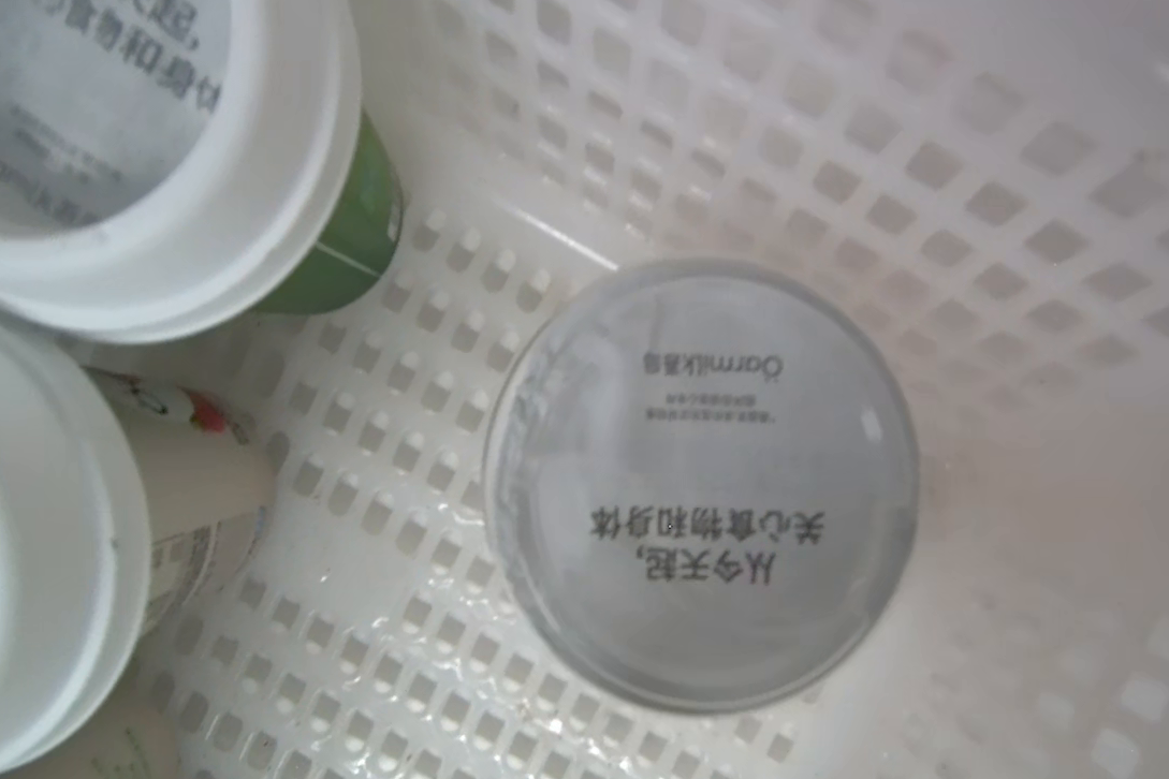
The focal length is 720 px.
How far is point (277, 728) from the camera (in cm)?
18.2
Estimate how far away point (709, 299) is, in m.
0.118
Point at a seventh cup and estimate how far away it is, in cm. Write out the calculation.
Pixel: (701, 500)
Opposite edges: (483, 487), (918, 487)
Size in pixels = 918 - 483 = 435 px
Real size ≈ 7.0 cm
Depth = focal length * real size / size in pixels = 720 * 7.0 / 435 = 11.6 cm
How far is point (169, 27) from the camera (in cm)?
10.1
